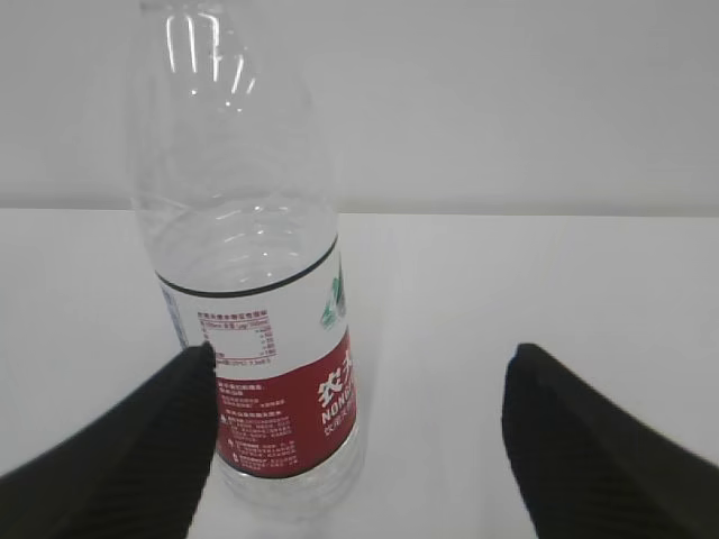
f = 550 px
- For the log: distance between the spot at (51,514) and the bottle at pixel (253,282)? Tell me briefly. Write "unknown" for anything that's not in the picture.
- It's about 0.105 m.
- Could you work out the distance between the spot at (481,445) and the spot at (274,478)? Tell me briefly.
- About 0.104 m, straight-line.
